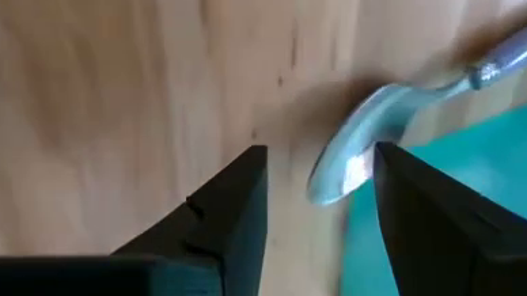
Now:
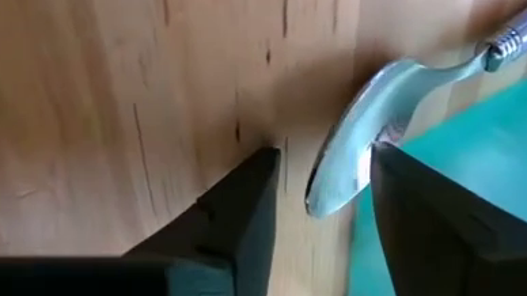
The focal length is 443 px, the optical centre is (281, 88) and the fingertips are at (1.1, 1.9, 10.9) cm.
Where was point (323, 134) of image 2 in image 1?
[323, 140]
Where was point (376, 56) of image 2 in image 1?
[370, 80]
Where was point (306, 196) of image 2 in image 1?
[307, 187]
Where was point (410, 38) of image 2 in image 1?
[400, 66]
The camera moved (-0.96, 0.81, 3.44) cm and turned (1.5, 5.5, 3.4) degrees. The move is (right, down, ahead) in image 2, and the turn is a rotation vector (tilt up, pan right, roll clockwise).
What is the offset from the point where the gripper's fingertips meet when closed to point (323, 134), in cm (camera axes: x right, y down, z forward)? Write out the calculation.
Match in image 1: (323, 140)
Lens distortion: small
With the camera's turn undone = (323, 140) rotated by (-1.5, -5.5, -3.4) degrees = (284, 150)
Shift in x = 284 - 323 = -39 px
Pixels from centre = 284 - 281 = 3 px
Depth = (focal length * move right - pixels from centre * move ahead) / shift = (443 * (-0.96) - 3 * 3.44) / (-39) = (-425.28 - 10.32) / (-39) = -435.6 / (-39) = 11.2 cm
Right of the camera = (x - centre x) * depth / focal length = (323 - 281) * 11.2 / 443 = 1.1 cm
Down from the camera = (y - centre y) * depth / focal length = (134 - 88) * 11.2 / 443 = 1.2 cm
From the fingertips = (right, down, depth) - fingertips = (1.1, 1.2, 11.2) - (1.1, 1.9, 10.9) = (0.0, -0.7, 0.3) cm
Between the fingers? maybe
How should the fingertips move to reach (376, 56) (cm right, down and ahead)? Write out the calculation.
Match in image 1: (370, 80)
Lens distortion: small
With the camera's turn undone = (370, 80) rotated by (-1.5, -5.5, -3.4) degrees = (326, 88)
Shift in x = 326 - 376 = -50 px
Pixels from centre = 326 - 281 = 45 px
Depth = (focal length * move right - pixels from centre * move ahead) / shift = (443 * (-0.96) - 45 * 3.44) / (-50) = (-425.28 - 154.8) / (-50) = -580.08 / (-50) = 11.6 cm
Right of the camera = (x - centre x) * depth / focal length = (376 - 281) * 11.6 / 443 = 2.5 cm
Down from the camera = (y - centre y) * depth / focal length = (56 - 88) * 11.6 / 443 = -0.8 cm
From the fingertips = (right, down, depth) - fingertips = (2.5, -0.8, 11.6) - (1.1, 1.9, 10.9) = (1.4, -2.7, 0.7) cm
Between the fingers? no
